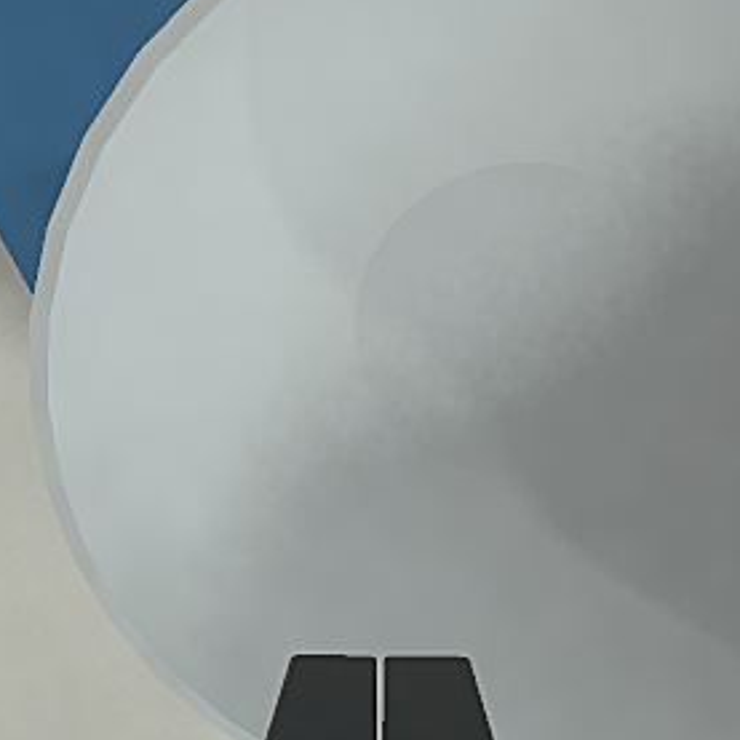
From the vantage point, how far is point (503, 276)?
0.214m

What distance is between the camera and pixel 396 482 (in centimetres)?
23.0

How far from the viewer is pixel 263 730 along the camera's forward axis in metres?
0.195

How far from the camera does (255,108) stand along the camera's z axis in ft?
0.607

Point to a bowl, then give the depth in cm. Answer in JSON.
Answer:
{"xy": [575, 311], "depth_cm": 21.6}

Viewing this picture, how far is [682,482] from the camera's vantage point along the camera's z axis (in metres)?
0.225

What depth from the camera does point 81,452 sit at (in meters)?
0.182

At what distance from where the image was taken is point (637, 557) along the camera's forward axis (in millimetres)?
226

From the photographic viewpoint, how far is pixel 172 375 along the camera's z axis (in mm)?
202
